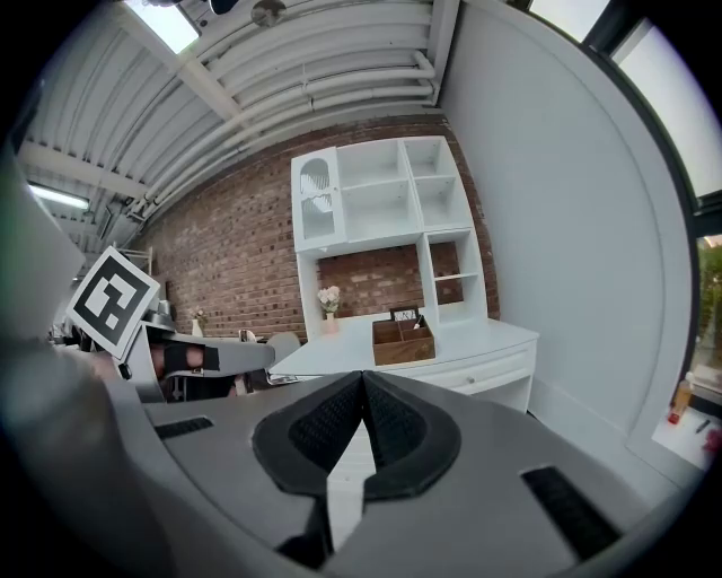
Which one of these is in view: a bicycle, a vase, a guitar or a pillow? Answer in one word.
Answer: Vase
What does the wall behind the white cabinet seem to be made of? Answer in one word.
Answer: Brick
Is the spot at (x=454, y=150) or the spot at (x=378, y=409) the nearer one?
Answer: the spot at (x=378, y=409)
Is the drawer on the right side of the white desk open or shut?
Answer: The drawer is shut.
